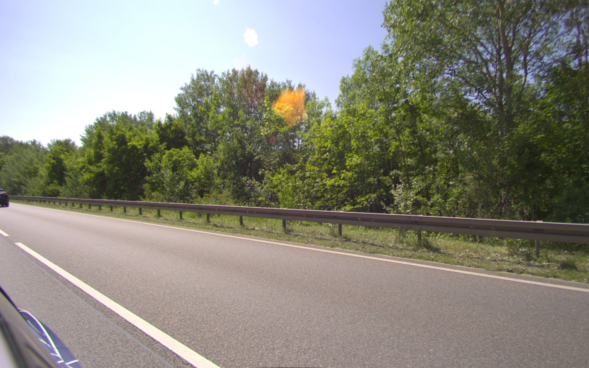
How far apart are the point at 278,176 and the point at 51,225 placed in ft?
40.7

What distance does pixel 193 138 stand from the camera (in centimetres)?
2966

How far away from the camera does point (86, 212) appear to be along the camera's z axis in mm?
18686

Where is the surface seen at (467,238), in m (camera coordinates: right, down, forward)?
(4.33, 1.32, 7.48)

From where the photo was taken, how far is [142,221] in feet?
43.8

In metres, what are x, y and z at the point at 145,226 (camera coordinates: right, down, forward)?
(-5.47, 1.61, 11.61)

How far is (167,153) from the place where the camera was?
25.9m

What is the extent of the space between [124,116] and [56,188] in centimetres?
1708

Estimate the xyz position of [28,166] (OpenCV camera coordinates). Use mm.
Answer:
(-40613, -2494, 47466)

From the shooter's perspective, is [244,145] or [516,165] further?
[244,145]

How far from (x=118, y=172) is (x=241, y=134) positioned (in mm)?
11475

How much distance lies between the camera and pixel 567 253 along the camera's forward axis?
565 centimetres

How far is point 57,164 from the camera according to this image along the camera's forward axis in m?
40.3

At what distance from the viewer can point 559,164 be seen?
7225 millimetres

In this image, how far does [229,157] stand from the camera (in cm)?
2216

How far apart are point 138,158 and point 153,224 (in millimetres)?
14948

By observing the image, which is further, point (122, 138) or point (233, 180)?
point (122, 138)

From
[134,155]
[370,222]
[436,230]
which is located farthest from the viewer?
[134,155]

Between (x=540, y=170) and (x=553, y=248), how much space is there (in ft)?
9.54

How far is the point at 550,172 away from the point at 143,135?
27678 millimetres

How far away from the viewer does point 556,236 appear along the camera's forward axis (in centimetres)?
488

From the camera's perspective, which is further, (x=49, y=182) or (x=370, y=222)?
(x=49, y=182)

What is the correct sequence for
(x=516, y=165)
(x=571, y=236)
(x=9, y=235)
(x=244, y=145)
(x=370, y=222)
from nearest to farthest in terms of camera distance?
(x=571, y=236)
(x=370, y=222)
(x=516, y=165)
(x=9, y=235)
(x=244, y=145)
